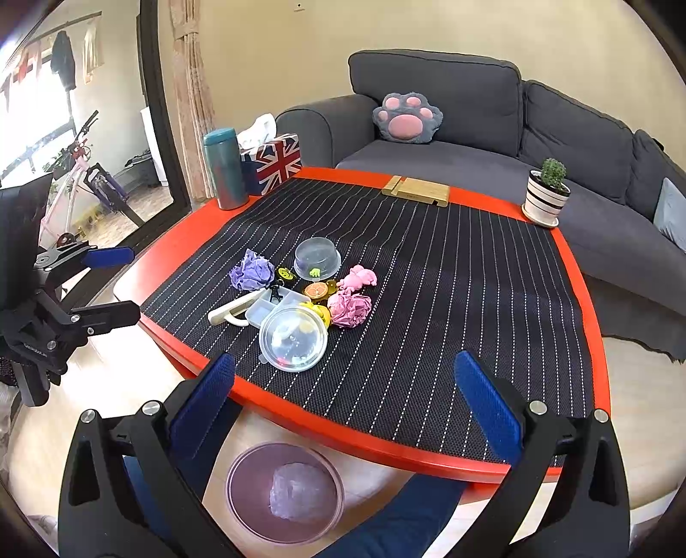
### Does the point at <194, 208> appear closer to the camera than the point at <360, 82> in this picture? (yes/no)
no

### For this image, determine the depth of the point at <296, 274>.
33.3cm

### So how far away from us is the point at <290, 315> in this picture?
23.3cm

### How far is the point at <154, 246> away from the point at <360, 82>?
109.4cm

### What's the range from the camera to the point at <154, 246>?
40.9cm

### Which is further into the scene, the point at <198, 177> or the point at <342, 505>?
the point at <198, 177>

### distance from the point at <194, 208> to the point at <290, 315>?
162.5cm

